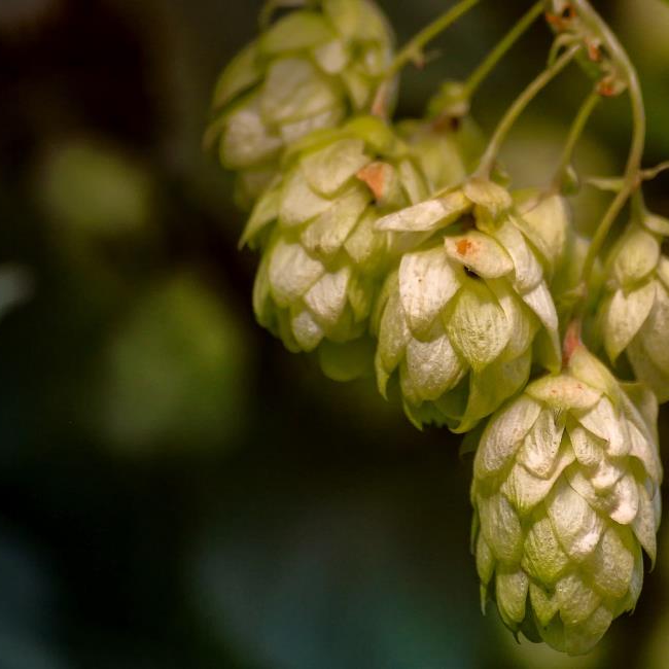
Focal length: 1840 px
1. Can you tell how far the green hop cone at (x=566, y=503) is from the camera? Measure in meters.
0.208
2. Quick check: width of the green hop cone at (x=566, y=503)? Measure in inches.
0.8
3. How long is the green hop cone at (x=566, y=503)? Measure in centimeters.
3.3
